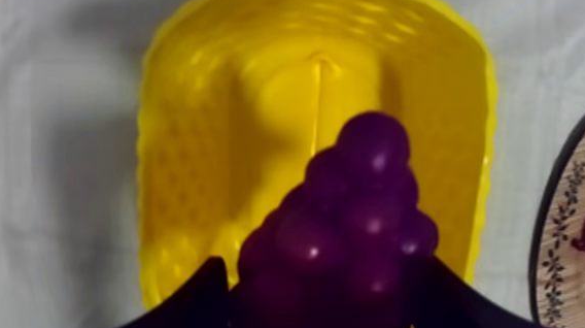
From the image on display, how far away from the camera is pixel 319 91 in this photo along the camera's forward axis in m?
0.297

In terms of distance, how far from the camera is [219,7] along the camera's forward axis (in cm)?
20.0

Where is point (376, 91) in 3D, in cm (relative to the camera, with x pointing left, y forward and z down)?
(-6.4, 29.8, -5.6)

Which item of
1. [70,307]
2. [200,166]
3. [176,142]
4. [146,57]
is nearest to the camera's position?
[146,57]

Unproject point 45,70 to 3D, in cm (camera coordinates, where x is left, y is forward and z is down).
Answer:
(22.9, 31.0, -8.6)

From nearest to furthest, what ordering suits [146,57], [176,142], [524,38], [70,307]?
[146,57]
[176,142]
[524,38]
[70,307]

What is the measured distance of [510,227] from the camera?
0.309 metres

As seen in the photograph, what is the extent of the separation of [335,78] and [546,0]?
0.214 m

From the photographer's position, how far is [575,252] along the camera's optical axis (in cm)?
30.0

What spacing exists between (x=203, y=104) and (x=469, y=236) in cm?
18.5

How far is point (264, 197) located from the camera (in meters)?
0.308

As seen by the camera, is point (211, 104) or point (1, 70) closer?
point (211, 104)

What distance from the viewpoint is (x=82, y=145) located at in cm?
31.7

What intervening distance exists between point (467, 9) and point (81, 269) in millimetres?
418

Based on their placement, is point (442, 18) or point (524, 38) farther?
point (524, 38)

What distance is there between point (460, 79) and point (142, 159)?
183mm

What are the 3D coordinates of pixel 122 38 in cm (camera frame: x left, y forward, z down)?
(14.4, 30.3, -10.5)

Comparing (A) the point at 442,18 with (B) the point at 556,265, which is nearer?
(A) the point at 442,18

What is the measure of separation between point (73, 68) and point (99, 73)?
0.030 meters

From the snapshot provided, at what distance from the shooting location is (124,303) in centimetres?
33.6

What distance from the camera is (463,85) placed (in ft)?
0.698

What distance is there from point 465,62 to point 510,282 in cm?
22.4

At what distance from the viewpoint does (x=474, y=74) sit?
0.651 ft
